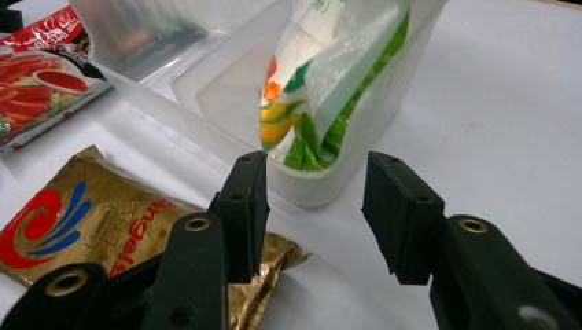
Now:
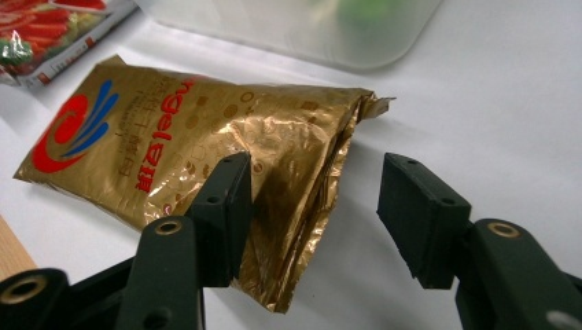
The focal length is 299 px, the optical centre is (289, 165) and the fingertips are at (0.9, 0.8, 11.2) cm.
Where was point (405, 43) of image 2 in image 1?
[336, 191]
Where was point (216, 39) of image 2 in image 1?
[185, 138]
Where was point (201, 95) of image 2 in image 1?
[162, 227]
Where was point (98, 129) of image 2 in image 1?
[69, 236]
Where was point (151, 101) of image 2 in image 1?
[120, 220]
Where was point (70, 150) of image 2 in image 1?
[39, 249]
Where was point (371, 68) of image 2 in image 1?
[310, 205]
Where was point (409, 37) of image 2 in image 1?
[340, 187]
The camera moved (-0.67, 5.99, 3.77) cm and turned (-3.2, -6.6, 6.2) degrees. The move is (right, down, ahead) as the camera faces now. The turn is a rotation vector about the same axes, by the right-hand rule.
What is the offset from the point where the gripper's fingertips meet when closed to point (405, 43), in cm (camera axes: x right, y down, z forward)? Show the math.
Same point in image 1: (336, 191)
Lens distortion: small
Without the rotation = (336, 191) rotated by (3.2, 6.6, -6.2) degrees = (374, 167)
Parallax in y = 167 - 43 = 124 px
Pixels from centre = 167 - 165 = 2 px
Depth = (focal length × move down - pixels from centre × move ahead) / parallax = (299 × 5.99 - 2 × 3.77) / 124 = (1791.01 - 7.54) / 124 = 1783.47 / 124 = 14.4 cm
Right of the camera = (x - centre x) × depth / focal length = (405 - 289) × 14.4 / 299 = 5.6 cm
Down from the camera = (y - centre y) × depth / focal length = (43 - 165) × 14.4 / 299 = -5.9 cm
From the fingertips = (right, down, depth) - fingertips = (5.6, -5.9, 14.4) - (0.9, 0.8, 11.2) = (4.7, -6.7, 3.2) cm
Would the fingertips close on that exact spot? no
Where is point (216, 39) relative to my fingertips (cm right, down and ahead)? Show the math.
Same point in image 1: (185, 138)
Lens distortion: small
Without the rotation = (185, 138) rotated by (3.2, 6.6, -6.2) degrees = (219, 132)
Parallax in y = 132 - 39 = 93 px
Pixels from centre = 132 - 165 = -33 px
Depth = (focal length × move down - pixels from centre × move ahead) / parallax = (299 × 5.99 - (-33) × 3.77) / 93 = (1791.01 - (-124.41)) / 93 = 1915.42 / 93 = 20.6 cm
Right of the camera = (x - centre x) × depth / focal length = (216 - 289) × 20.6 / 299 = -5.0 cm
Down from the camera = (y - centre y) × depth / focal length = (39 - 165) × 20.6 / 299 = -8.7 cm
From the fingertips = (right, down, depth) - fingertips = (-5.0, -8.7, 20.6) - (0.9, 0.8, 11.2) = (-5.9, -9.5, 9.4) cm
Would the fingertips close on that exact spot? no
